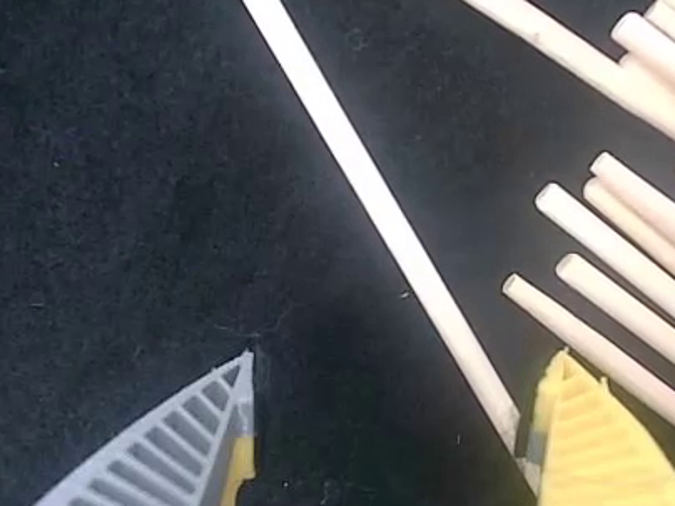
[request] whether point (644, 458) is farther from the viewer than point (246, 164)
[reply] No.
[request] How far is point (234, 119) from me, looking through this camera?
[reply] 0.144 meters.
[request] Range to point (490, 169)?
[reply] 0.145 meters.
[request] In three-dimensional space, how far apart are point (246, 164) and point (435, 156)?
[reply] 0.036 meters.
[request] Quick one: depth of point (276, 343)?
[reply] 0.146 meters.
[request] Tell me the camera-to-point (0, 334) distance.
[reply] 0.144 meters.
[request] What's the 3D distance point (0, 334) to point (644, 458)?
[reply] 0.114 meters.
